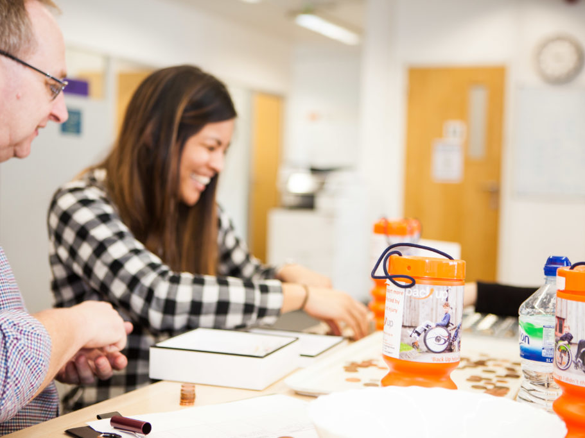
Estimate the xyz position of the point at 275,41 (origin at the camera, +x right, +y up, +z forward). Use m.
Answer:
(-0.20, 2.16, 7.63)

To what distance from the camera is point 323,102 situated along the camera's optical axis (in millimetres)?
8049

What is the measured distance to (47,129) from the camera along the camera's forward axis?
3.49 meters

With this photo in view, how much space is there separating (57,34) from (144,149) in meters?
0.52

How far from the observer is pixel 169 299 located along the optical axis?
133 cm

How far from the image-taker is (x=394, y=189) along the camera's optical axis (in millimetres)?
5649

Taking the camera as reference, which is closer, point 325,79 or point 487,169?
point 487,169

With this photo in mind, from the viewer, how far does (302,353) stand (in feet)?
4.24

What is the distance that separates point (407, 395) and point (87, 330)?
53cm

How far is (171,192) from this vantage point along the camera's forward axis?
163 cm

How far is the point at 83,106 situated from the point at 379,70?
2.87 metres

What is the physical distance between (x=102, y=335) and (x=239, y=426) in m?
0.30

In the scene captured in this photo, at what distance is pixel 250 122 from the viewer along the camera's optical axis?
7.29 meters

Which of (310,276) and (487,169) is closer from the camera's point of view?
(310,276)

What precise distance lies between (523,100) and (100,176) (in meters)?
4.46

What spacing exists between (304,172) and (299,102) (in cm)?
262

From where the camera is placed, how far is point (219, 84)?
1.68 metres

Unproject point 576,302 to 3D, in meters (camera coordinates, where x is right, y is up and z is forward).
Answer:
(0.34, -0.10, 0.75)

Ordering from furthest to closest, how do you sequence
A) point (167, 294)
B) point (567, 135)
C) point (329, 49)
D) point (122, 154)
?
1. point (329, 49)
2. point (567, 135)
3. point (122, 154)
4. point (167, 294)

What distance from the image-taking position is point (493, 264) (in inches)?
213

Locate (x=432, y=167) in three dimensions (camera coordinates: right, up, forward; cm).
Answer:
(124, 46, 554)

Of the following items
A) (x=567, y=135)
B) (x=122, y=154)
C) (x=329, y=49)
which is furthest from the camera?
(x=329, y=49)
